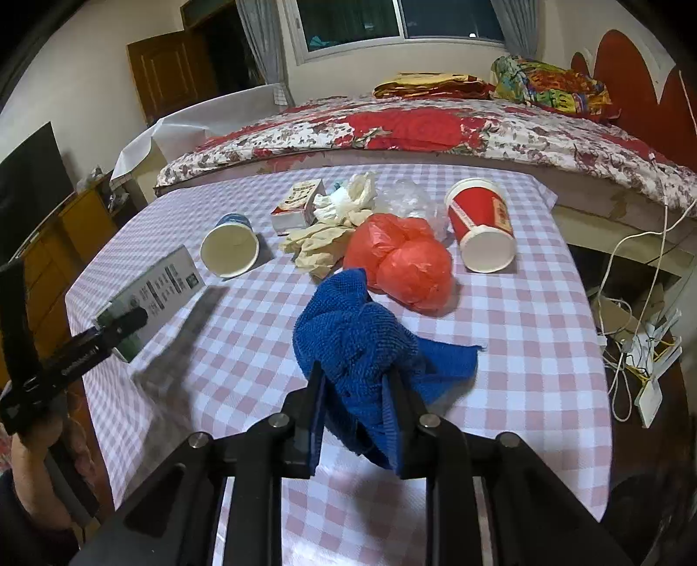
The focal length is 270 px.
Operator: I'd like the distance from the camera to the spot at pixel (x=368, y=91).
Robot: approximately 156.1 cm
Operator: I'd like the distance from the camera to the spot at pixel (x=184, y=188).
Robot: approximately 71.4 cm
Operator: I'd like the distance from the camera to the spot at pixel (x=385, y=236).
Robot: approximately 21.4 cm
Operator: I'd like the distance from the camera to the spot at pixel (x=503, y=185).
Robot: approximately 35.3 cm
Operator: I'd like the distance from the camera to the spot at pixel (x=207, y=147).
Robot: approximately 76.6 cm
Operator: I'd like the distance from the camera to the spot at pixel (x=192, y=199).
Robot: approximately 60.2 cm
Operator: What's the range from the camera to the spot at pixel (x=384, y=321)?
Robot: approximately 11.1 cm
